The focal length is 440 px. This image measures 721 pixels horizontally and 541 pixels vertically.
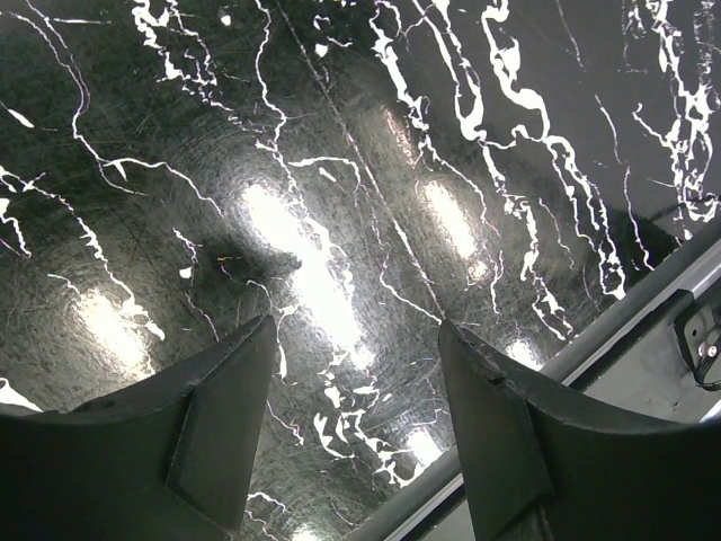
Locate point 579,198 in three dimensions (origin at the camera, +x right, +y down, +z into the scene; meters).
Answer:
(0.155, -0.054, 0.312)

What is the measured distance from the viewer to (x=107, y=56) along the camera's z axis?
19.8cm

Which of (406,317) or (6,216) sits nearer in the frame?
(6,216)

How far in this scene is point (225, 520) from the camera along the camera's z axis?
0.102 m

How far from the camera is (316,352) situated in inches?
10.06

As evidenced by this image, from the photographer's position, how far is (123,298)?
0.214 meters

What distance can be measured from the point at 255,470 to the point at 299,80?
0.218 m

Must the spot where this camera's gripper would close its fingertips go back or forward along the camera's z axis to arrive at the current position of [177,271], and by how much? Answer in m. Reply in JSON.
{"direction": "forward", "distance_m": 0.073}

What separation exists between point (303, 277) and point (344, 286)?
2.5cm

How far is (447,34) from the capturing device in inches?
10.12

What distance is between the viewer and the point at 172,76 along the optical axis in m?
0.208

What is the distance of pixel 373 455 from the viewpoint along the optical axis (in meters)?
0.280

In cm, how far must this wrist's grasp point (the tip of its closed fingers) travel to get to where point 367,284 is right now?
11.3

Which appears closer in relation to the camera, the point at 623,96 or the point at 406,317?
the point at 406,317

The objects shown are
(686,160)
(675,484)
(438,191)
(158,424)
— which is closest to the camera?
(675,484)

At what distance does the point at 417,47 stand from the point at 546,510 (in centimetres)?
24.8

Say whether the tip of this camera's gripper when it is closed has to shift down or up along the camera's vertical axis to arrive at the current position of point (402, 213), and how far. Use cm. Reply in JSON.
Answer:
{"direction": "up", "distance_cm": 5.6}

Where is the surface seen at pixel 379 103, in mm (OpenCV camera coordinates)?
(10, -97, 248)

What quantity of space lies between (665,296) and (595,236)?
0.113 meters

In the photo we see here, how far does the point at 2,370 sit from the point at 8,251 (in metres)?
0.055

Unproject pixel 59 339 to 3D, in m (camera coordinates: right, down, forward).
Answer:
(-0.144, 0.031, 0.207)

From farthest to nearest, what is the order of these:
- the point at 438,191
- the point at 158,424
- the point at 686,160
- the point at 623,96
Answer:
the point at 686,160
the point at 623,96
the point at 438,191
the point at 158,424

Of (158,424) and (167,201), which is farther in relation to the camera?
(167,201)

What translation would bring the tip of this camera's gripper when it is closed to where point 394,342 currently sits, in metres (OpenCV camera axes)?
(0.022, 0.023, 0.124)

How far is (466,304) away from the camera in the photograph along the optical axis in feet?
0.950

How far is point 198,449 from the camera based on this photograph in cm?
8.5

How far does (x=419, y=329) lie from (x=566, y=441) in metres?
0.219
